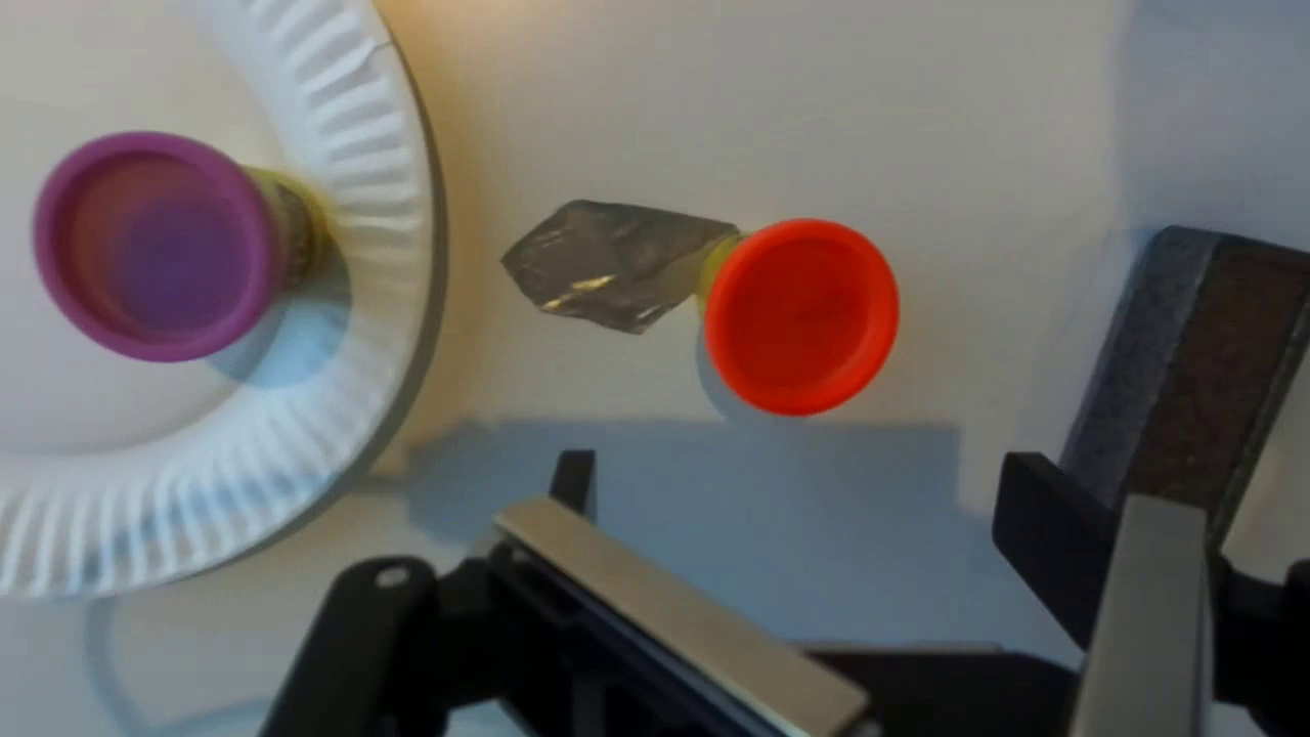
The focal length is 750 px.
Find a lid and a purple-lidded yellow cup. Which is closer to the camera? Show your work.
Lid: pixel (802, 315), depth ≈ 19.8 cm
Purple-lidded yellow cup: pixel (179, 233), depth ≈ 16.8 cm
Compare the depths: 16.8 < 19.8
Closer to the camera: purple-lidded yellow cup
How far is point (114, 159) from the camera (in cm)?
16.1
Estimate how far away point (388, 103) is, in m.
0.203
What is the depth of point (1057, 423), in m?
0.268
